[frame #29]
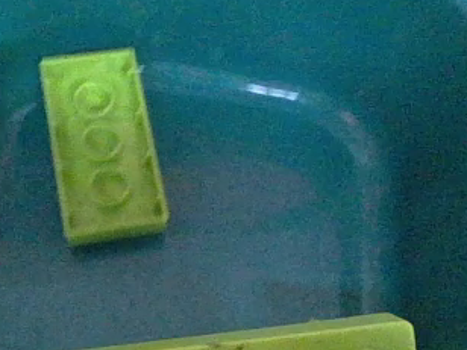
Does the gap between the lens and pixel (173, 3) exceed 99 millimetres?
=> yes
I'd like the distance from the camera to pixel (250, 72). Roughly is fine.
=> 219 millimetres
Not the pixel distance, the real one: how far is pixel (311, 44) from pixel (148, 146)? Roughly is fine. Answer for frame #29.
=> 64 millimetres
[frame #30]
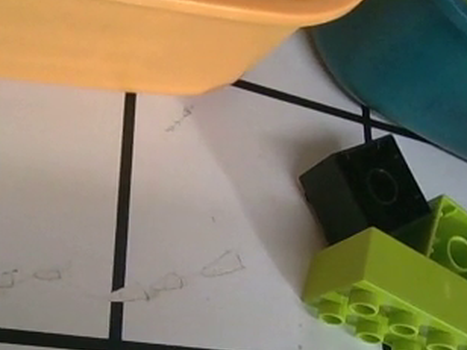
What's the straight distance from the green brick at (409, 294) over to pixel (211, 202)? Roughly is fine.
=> 68 millimetres
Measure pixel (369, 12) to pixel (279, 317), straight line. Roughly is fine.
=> 107 millimetres
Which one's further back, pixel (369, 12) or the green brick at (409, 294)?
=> pixel (369, 12)
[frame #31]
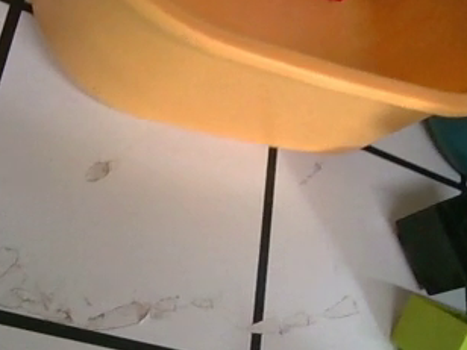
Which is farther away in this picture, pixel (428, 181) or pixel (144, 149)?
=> pixel (428, 181)
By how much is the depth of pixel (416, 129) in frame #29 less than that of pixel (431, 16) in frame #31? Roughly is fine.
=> 42 millimetres
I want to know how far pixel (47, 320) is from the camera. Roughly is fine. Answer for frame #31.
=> 161 millimetres
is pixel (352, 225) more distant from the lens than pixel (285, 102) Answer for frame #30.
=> no
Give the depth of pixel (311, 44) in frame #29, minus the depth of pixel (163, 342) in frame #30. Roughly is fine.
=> 34 millimetres
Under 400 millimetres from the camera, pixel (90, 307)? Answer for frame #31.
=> yes
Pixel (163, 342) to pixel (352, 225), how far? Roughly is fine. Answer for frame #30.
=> 74 millimetres
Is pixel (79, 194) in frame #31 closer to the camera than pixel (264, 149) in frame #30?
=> yes
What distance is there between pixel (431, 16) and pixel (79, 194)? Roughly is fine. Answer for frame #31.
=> 152 millimetres
